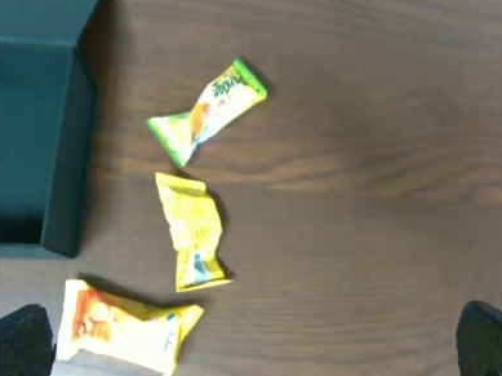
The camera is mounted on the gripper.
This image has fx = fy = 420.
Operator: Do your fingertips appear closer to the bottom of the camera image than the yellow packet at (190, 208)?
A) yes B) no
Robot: A)
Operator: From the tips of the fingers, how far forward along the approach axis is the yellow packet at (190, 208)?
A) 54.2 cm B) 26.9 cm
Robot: B)
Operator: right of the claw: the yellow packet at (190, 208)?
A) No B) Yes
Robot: A)
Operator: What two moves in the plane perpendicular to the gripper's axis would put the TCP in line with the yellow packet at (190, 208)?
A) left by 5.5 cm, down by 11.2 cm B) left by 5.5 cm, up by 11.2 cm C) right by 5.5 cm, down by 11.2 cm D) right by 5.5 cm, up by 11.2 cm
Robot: A)
